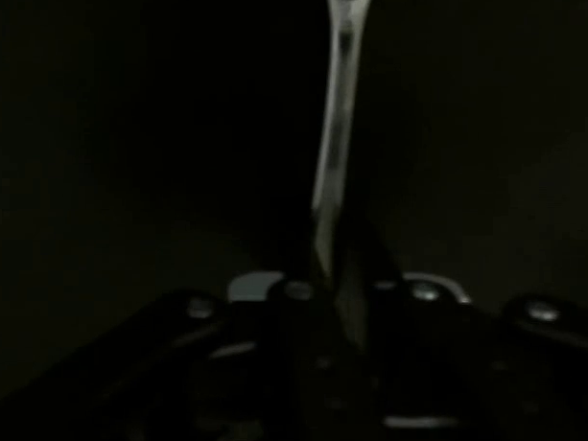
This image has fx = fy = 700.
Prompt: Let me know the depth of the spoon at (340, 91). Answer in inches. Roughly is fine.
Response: That's 6 in.

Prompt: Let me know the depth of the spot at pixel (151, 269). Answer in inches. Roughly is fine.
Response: That's 7 in.

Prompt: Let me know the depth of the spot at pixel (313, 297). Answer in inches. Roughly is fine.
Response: That's 5 in.

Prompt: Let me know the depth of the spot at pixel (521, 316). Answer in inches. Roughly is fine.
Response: That's 5 in.

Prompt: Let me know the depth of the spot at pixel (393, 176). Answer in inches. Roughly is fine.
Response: That's 7 in.

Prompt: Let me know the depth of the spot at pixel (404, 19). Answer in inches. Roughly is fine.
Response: That's 6 in.

